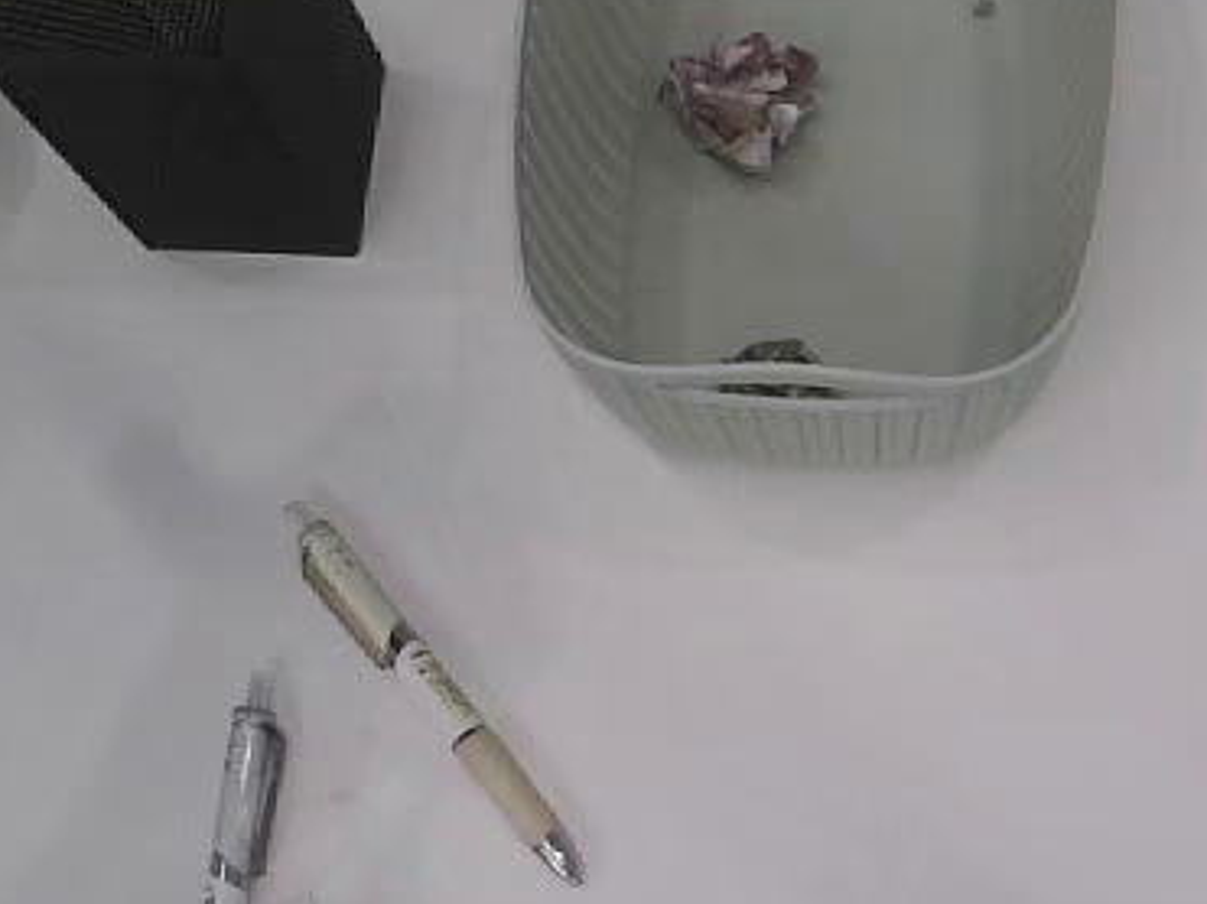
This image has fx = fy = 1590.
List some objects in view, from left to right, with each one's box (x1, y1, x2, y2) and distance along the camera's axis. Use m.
1. beige pen: [286, 504, 586, 888], 0.482 m
2. crumpled paper: [660, 33, 820, 176], 0.498 m

